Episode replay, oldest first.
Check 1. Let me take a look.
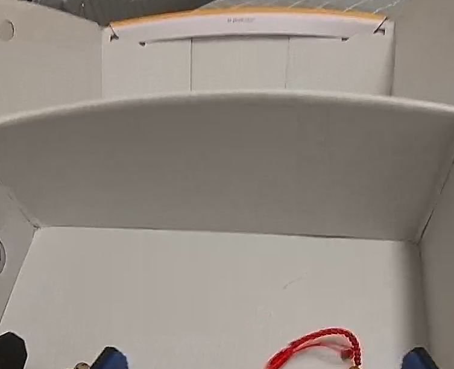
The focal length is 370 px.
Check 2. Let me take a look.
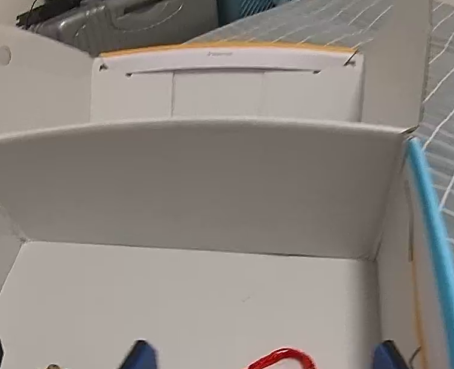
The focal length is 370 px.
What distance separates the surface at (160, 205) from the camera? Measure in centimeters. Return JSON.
{"estimate_cm": 26.5}
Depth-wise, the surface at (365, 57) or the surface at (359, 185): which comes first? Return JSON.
{"estimate": "surface at (359, 185)"}
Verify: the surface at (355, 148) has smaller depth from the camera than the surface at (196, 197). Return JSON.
{"estimate": true}
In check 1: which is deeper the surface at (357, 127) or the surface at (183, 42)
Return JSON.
{"estimate": "surface at (183, 42)"}
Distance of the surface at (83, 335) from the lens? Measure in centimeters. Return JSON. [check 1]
{"estimate_cm": 23.4}
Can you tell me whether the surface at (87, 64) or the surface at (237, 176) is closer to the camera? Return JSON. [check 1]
{"estimate": "surface at (237, 176)"}
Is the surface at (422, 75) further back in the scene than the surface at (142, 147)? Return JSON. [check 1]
{"estimate": true}
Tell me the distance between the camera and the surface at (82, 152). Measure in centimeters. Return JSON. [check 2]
{"estimate_cm": 24.3}
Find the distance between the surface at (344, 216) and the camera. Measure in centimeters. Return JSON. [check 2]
{"estimate_cm": 24.2}
